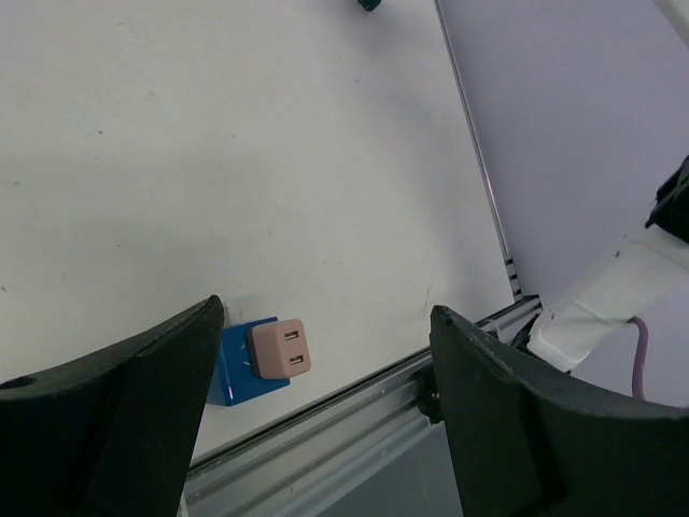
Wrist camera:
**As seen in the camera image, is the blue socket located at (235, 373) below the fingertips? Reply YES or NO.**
YES.

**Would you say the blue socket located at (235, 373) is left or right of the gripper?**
Hmm, left.

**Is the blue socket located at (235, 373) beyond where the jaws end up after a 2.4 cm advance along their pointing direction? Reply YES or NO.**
YES

